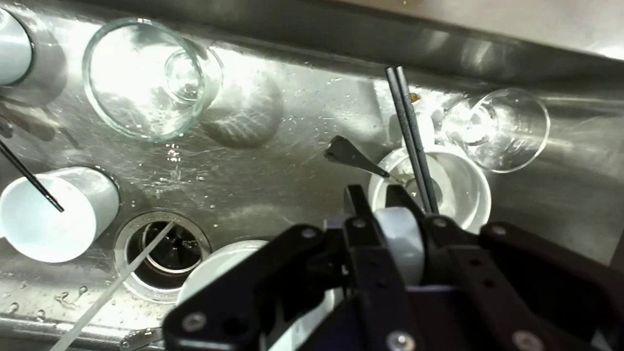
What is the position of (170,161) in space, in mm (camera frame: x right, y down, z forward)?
(-160, -17, 399)

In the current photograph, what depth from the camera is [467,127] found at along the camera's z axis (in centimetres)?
38.2

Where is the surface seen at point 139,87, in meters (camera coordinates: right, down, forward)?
(-0.183, -0.093, 0.373)

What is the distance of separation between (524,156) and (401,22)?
9.83 inches

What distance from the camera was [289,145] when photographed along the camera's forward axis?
0.397 metres

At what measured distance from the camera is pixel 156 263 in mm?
437

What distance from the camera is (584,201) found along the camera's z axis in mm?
382

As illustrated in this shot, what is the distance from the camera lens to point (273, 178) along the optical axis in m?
0.407

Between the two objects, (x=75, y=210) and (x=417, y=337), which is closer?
(x=417, y=337)

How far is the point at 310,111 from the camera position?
0.387m

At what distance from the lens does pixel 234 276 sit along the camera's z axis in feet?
0.324

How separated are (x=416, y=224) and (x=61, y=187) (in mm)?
340

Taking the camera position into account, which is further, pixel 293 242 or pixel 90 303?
pixel 90 303

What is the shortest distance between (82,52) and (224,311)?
0.386m

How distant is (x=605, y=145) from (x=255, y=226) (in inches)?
14.86

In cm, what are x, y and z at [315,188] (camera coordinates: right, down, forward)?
(0.1, 1.4, 41.0)

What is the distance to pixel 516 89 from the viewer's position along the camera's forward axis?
12.03 inches

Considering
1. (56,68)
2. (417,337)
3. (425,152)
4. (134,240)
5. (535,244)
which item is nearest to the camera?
(417,337)

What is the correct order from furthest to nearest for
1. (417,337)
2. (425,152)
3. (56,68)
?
(56,68), (425,152), (417,337)

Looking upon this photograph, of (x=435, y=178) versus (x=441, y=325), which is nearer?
(x=441, y=325)

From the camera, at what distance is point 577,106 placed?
0.966 feet

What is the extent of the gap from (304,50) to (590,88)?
244mm

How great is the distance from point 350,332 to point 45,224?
1.218ft
